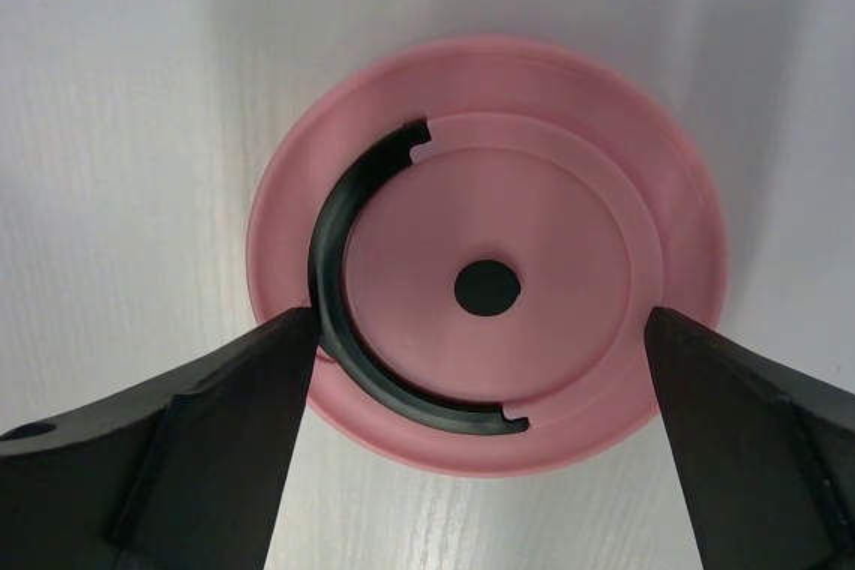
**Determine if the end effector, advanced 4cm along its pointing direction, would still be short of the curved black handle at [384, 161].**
no

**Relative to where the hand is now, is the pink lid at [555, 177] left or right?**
right

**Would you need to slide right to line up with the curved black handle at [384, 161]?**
no

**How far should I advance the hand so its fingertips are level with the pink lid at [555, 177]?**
2.3cm

